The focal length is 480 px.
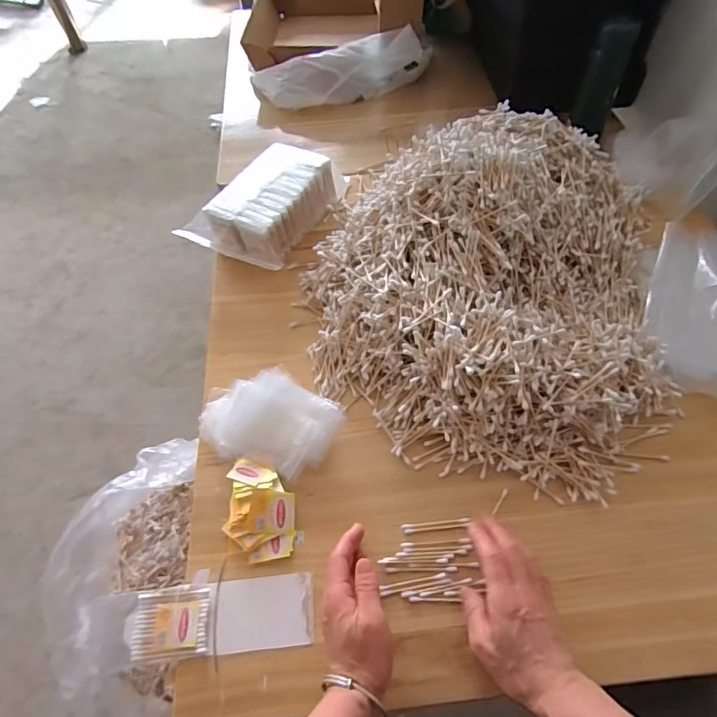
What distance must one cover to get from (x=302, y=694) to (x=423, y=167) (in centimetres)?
58.3

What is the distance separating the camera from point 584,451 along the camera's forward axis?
1.665 feet

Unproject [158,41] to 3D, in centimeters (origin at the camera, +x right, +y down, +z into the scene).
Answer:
(-89.9, -142.3, 216.0)

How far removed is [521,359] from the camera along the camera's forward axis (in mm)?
491

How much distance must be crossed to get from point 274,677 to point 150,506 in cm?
57.8

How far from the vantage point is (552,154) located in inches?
25.90

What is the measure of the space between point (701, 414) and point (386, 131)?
682 mm

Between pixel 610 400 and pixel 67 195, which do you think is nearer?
pixel 610 400

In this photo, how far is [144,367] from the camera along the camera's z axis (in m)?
1.15

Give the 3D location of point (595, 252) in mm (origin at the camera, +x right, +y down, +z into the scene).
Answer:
(303, -135, 615)

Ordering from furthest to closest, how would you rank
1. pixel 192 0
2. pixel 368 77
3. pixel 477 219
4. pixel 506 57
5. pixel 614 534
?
pixel 192 0, pixel 368 77, pixel 506 57, pixel 477 219, pixel 614 534

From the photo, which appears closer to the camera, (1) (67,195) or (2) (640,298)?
(2) (640,298)

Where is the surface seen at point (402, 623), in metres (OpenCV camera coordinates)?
(0.040, 0.242, 0.440)

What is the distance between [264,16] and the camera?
102.6 centimetres

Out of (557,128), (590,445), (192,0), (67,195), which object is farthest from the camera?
(192,0)

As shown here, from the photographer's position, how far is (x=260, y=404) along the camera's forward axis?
535 millimetres

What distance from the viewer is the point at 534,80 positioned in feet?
2.52

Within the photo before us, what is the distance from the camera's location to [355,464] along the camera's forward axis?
52.2 centimetres

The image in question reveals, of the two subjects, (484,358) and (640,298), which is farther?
(640,298)

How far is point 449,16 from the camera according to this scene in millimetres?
1023

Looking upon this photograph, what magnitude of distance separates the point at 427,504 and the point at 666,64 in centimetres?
78.7

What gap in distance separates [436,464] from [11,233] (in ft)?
5.29

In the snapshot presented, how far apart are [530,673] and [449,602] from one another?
0.10 metres
